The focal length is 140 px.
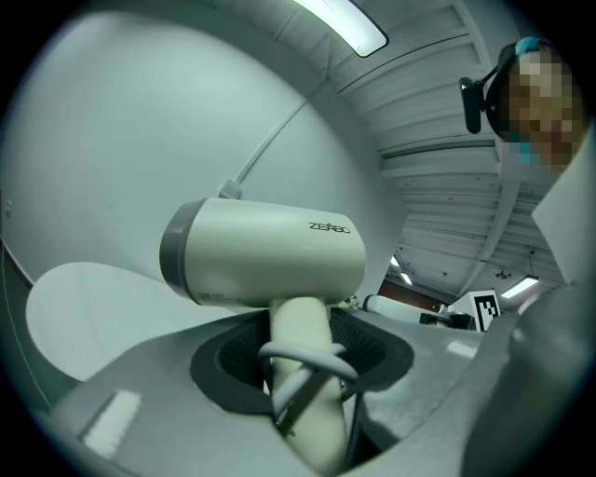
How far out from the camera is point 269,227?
3.53 inches

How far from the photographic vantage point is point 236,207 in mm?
93

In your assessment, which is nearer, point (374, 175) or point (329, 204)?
point (329, 204)

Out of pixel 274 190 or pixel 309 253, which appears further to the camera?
pixel 274 190

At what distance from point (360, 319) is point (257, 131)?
86.3 centimetres

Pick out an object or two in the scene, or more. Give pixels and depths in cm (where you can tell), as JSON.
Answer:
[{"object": "cord", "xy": [307, 357]}, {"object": "hair dryer", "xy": [271, 252], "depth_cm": 8.5}]

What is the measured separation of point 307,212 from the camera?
4.05 inches

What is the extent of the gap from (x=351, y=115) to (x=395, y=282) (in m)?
5.071

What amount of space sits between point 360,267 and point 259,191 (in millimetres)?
698

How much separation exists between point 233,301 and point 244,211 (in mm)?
64

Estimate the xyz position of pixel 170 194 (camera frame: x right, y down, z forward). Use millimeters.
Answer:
(-569, -195, 479)

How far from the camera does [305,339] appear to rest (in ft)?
0.240

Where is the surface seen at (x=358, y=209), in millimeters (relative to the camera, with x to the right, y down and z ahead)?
(486, -242, 1104)

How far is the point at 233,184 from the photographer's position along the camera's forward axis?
583mm

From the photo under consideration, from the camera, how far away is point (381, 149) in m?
1.144

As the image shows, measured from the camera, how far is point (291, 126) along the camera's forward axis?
2.332 ft

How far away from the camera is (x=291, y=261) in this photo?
88 mm
